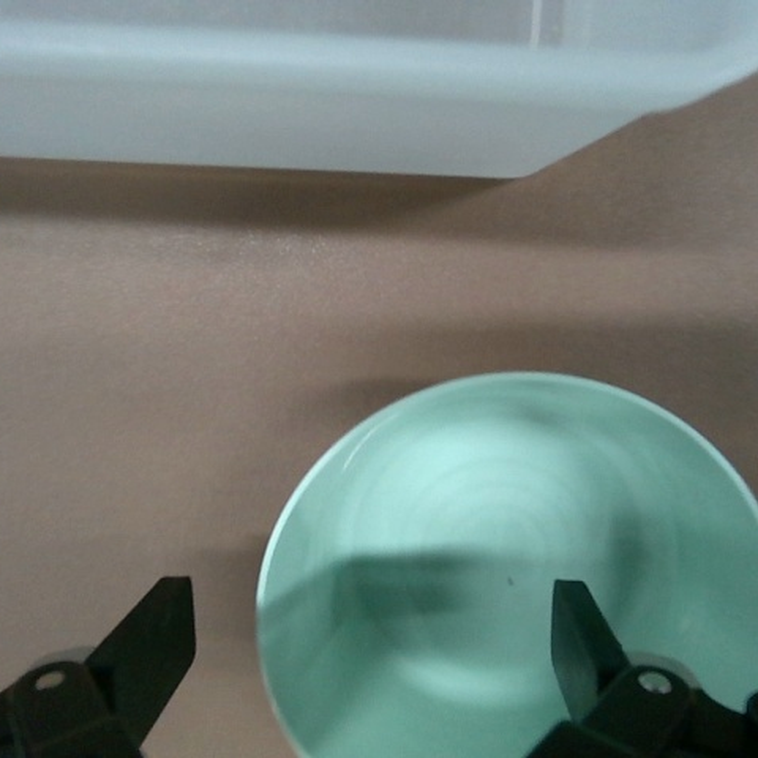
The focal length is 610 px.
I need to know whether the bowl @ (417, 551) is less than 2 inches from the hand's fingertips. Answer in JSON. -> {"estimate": true}
